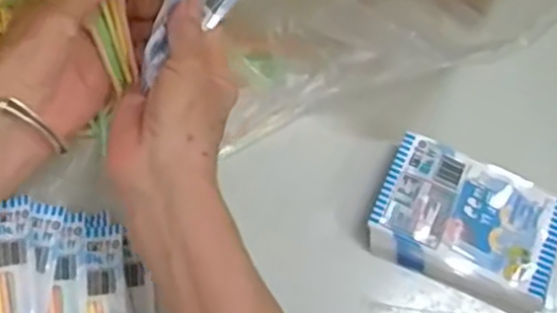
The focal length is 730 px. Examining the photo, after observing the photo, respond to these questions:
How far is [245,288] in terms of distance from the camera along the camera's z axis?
0.35m

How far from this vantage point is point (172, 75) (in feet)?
1.23

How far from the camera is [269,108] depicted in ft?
1.57

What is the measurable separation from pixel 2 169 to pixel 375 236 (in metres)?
0.22

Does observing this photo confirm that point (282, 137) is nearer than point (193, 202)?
No

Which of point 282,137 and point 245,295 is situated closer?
point 245,295

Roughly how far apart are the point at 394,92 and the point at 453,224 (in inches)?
3.62

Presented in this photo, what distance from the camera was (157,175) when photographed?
35.7cm

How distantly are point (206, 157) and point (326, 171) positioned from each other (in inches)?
5.40

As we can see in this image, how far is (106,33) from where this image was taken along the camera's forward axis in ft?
1.39

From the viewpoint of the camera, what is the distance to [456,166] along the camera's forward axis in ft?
1.51

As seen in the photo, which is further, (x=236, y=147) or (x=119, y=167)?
(x=236, y=147)

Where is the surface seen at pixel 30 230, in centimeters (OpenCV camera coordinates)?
(-14.2, 4.2, 40.8)

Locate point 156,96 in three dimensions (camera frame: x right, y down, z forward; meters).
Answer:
(-0.063, -0.031, 0.370)

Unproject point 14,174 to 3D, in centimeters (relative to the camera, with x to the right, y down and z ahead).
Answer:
(-14.0, 0.9, 37.7)

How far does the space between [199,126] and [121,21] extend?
108mm

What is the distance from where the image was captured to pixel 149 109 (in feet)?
1.21

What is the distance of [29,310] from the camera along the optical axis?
1.278ft

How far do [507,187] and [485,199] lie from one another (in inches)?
0.74

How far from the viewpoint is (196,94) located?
36.6 centimetres

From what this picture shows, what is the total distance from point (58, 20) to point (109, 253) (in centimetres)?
13.9
